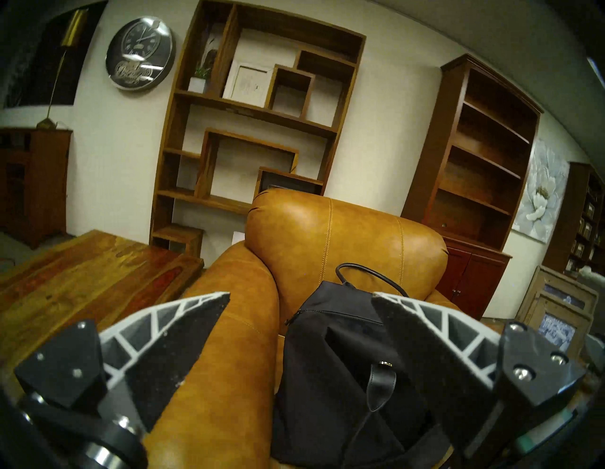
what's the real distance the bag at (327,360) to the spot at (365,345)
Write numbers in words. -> Six centimetres.
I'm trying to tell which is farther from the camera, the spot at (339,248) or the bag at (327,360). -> The spot at (339,248).
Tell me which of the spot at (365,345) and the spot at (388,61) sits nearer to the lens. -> The spot at (365,345).
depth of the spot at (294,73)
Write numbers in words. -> One hundred thirty-five centimetres.
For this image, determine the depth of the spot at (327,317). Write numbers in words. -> Thirty-nine centimetres.
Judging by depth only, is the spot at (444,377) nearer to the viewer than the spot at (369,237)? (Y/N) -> Y.
